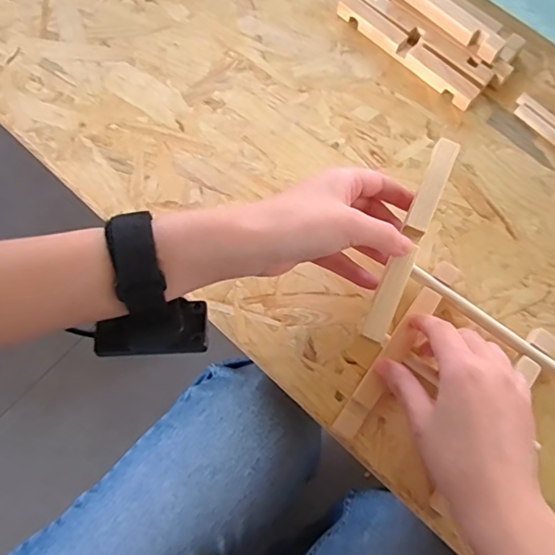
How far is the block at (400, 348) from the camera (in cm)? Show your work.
Opposite edges: (452, 264), (340, 435)
Real size ≈ 14.8 cm
Size in the image = √((452 - 340)² + (435 - 264)²) = 204 px
Focal length ≈ 520 px
Distance from the camera = focal length × real size / size in the image = 520 × 14.8 / 204 = 37.7 cm
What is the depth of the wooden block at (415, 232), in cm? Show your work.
Opposite edges: (450, 141), (370, 340)
Real size ≈ 14.6 cm
Size in the image = √((450 - 370)² + (340 - 141)²) = 214 px
Distance from the camera = focal length × real size / size in the image = 520 × 14.6 / 214 = 35.5 cm
